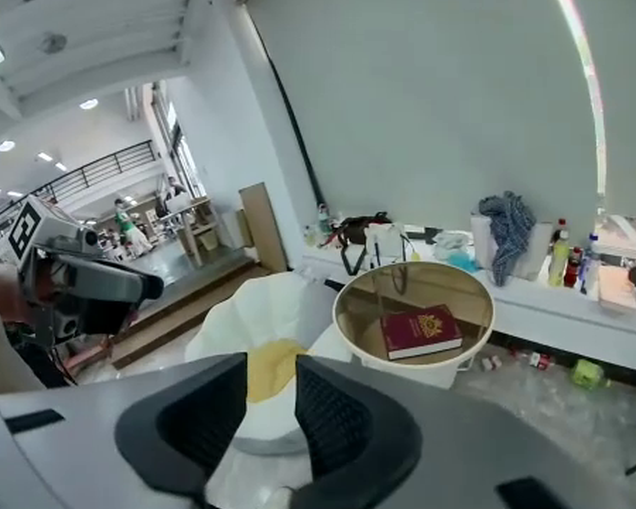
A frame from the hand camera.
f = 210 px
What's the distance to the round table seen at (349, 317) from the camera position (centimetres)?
about 94.8 centimetres
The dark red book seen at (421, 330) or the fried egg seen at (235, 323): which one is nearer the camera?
the dark red book
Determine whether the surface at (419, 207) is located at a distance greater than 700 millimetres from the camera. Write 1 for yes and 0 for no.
1
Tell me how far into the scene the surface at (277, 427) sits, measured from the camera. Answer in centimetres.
about 67.3 centimetres
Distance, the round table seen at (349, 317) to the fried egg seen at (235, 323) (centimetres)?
about 64.7 centimetres
